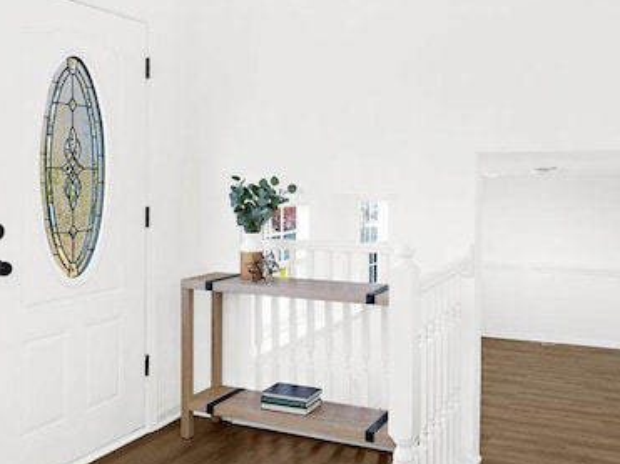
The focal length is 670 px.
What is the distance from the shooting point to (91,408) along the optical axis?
3.33 metres

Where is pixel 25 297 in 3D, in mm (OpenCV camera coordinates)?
(-1206, 274, 2970)

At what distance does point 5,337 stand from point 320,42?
78.9 inches

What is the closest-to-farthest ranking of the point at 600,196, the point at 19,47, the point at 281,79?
the point at 19,47, the point at 281,79, the point at 600,196

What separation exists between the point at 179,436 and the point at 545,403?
2.49 meters

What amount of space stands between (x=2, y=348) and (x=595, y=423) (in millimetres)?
3412

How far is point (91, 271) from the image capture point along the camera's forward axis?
329cm

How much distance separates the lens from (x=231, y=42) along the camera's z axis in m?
3.69

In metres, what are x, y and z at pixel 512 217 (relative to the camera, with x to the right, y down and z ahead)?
(1.98, -0.14, 6.42)

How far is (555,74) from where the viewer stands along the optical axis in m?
2.90

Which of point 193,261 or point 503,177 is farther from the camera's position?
point 503,177

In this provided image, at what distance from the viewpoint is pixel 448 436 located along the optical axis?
290cm

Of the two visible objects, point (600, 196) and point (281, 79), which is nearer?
point (281, 79)

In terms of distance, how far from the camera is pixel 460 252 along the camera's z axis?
313 cm

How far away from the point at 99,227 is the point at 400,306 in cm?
171

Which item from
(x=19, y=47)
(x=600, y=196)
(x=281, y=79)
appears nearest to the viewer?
(x=19, y=47)

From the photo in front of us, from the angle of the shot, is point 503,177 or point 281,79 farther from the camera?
point 503,177

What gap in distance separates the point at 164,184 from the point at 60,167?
2.20 feet

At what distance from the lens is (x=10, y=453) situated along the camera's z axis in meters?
2.94

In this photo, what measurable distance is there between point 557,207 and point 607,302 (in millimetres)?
977

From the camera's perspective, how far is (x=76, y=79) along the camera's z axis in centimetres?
315

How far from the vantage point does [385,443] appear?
3021mm

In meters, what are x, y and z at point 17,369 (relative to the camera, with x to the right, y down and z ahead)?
(-1.22, 0.57, 2.95)
